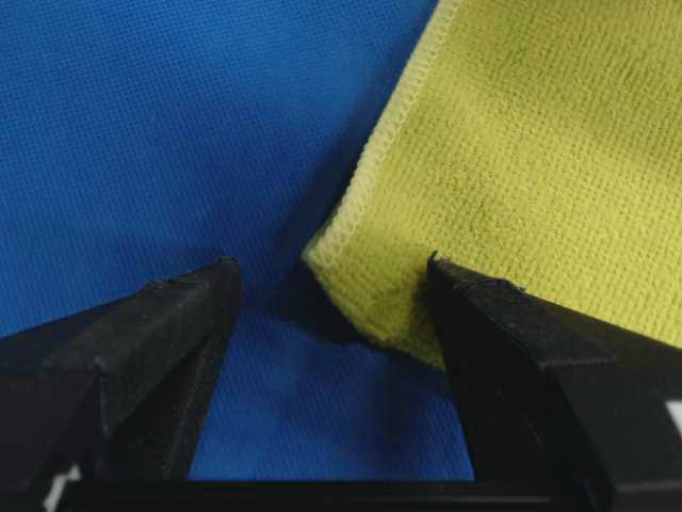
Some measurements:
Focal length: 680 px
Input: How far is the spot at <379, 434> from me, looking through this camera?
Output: 13.5cm
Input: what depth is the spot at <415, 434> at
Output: 13.5cm
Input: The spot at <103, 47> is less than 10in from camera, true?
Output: Yes
